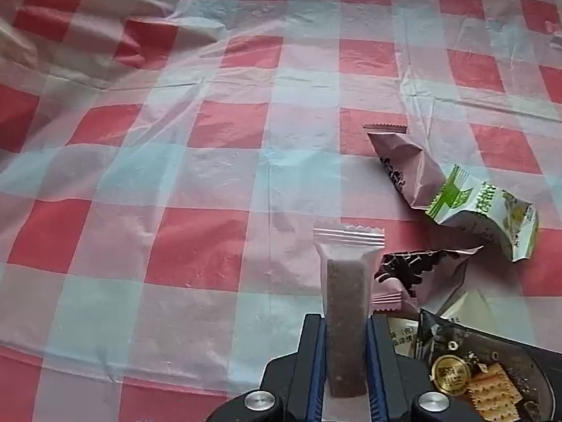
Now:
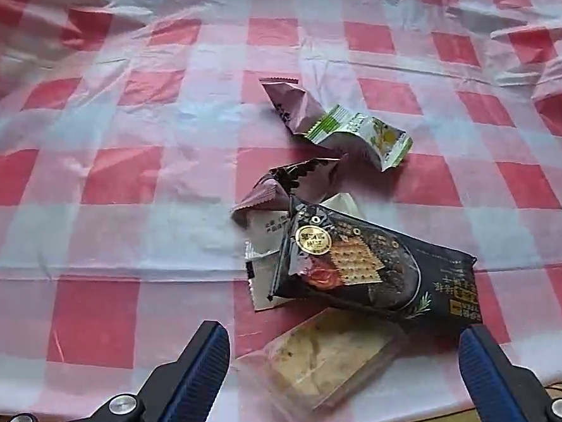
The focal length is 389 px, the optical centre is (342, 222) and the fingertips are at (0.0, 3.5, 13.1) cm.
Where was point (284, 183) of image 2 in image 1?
[404, 279]
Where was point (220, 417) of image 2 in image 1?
out of view
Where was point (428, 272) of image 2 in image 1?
[561, 396]
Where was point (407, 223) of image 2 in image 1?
[534, 322]
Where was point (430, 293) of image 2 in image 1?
out of view
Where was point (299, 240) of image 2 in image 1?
[436, 377]
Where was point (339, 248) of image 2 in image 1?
[478, 383]
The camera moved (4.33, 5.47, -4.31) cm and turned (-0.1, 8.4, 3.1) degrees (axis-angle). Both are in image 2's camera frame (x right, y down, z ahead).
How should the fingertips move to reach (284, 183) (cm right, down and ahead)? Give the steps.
Match in image 1: (404, 279)
Lens distortion: small
With the camera's turn undone = (404, 279) rotated by (0.1, -8.4, -3.1) degrees = (349, 276)
Shift in y = 276 − 183 = 93 px
Pixels from centre = 276 − 222 = 54 px
Depth = (focal length × move down − pixels from centre × move ahead) / shift = (389 × 5.47 − 54 × (-4.31)) / 93 = (2127.83 − (-232.74)) / 93 = 2360.57 / 93 = 25.4 cm
Right of the camera = (x − centre x) × depth / focal length = (284 − 342) × 25.4 / 389 = -3.8 cm
Down from the camera = (y − centre y) × depth / focal length = (183 − 222) × 25.4 / 389 = -2.5 cm
Offset = (right, down, depth) − fingertips = (-3.8, -2.5, 25.4) − (0.0, 3.5, 13.1) = (-3.8, -6.0, 12.3) cm
If I closed now, would that point be between the fingertips? no
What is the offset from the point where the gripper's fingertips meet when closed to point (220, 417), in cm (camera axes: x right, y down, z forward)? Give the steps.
Match in image 1: out of view, so can't triangulate
Depth by eye ≈ 16.8 cm
Right of the camera ≈ -6.0 cm
Down from the camera ≈ 9.6 cm
Offset = (right, down, depth) − fingertips = (-6.0, 9.6, 16.8) − (0.0, 3.5, 13.1) = (-6.0, 6.1, 3.7) cm
If I closed now, would that point be between the fingertips? no
